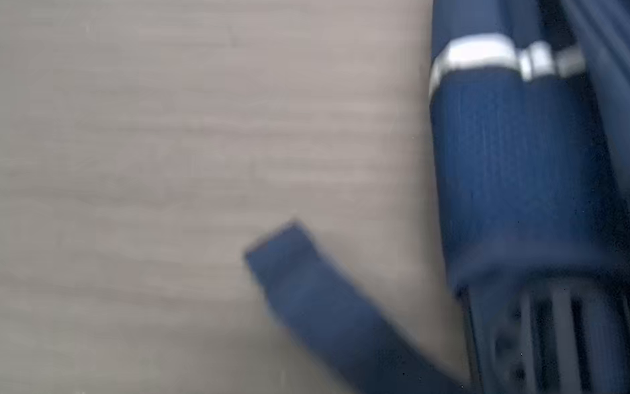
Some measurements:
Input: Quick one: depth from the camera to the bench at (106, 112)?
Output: 0.234 m
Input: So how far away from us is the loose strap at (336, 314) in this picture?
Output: 0.159 m
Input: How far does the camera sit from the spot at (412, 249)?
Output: 0.172 m
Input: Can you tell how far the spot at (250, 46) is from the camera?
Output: 0.247 m
